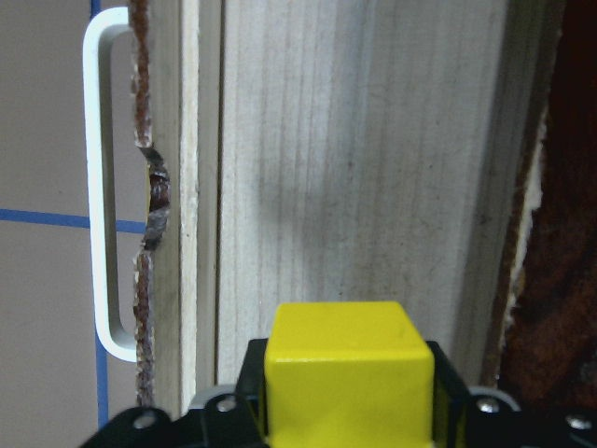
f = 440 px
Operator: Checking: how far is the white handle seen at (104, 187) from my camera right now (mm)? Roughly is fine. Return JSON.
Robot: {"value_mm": 207}
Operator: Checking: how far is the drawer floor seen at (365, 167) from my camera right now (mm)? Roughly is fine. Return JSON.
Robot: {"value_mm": 234}
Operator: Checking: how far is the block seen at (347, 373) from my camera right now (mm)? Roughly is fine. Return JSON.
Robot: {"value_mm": 130}
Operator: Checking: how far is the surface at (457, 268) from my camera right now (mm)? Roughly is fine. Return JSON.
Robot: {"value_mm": 244}
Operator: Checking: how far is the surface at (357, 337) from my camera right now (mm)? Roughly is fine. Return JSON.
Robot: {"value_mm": 140}
